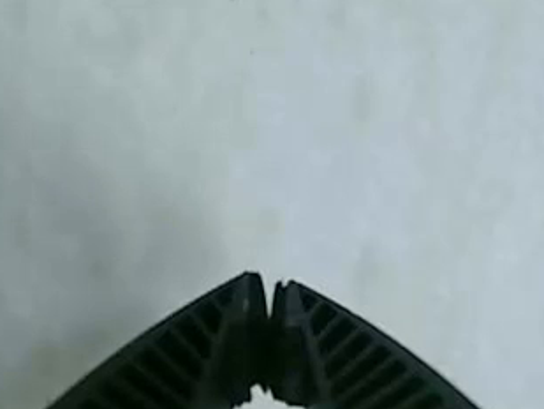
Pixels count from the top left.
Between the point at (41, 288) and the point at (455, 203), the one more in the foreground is the point at (41, 288).
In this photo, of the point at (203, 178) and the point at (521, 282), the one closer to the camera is the point at (203, 178).
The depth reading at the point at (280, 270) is 16 cm.
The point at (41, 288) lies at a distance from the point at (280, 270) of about 5 cm.
